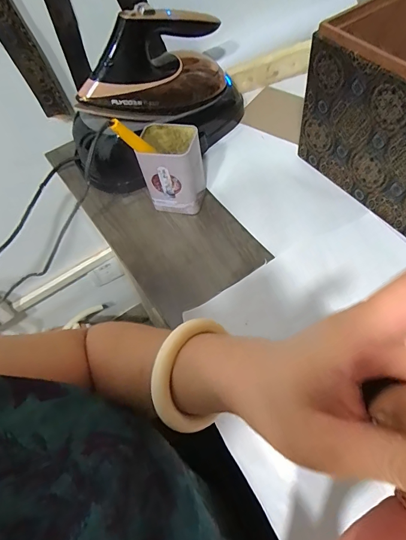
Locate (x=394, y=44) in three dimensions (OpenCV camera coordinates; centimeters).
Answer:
(28.0, -33.0, 50.9)

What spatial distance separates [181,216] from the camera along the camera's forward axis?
21.52 inches

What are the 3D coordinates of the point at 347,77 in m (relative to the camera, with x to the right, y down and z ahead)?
(0.173, -0.232, 0.424)

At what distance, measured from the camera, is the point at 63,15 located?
1.488 ft

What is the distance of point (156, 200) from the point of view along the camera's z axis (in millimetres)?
530

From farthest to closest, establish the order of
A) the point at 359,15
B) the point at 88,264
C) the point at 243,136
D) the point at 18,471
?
the point at 88,264 → the point at 243,136 → the point at 359,15 → the point at 18,471

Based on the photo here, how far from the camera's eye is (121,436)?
0.838ft

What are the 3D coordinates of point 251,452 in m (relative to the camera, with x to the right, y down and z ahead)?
(0.051, 0.183, 0.381)

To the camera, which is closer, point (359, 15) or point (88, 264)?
point (359, 15)

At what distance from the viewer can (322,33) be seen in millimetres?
418

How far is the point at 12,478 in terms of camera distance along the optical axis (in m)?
0.199

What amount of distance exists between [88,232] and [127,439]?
0.608 metres

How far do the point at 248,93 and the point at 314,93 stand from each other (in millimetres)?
224

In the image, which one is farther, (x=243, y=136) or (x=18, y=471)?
(x=243, y=136)

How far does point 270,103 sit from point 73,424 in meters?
0.639

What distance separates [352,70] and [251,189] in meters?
0.209

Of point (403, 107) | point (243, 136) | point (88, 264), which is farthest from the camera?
point (88, 264)

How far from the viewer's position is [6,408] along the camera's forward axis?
22.2cm

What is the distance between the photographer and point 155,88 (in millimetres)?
504

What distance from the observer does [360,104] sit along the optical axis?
430 mm

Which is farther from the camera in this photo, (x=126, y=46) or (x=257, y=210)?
(x=257, y=210)

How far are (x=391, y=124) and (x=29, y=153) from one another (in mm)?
524

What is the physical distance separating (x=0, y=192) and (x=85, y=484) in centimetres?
52.8
